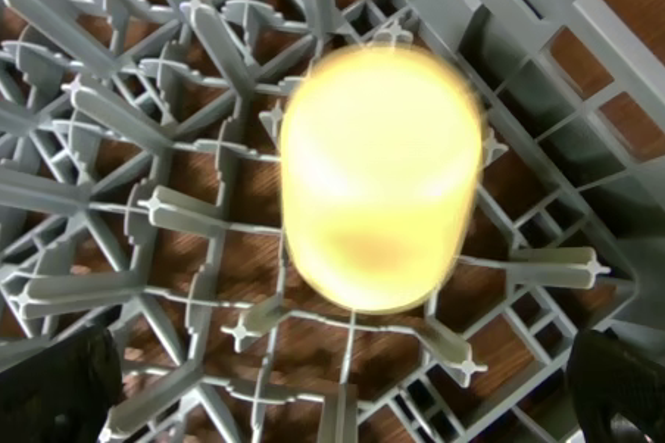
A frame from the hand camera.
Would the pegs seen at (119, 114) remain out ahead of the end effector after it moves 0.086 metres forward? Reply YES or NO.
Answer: YES
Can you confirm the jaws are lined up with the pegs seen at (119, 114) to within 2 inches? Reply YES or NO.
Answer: NO
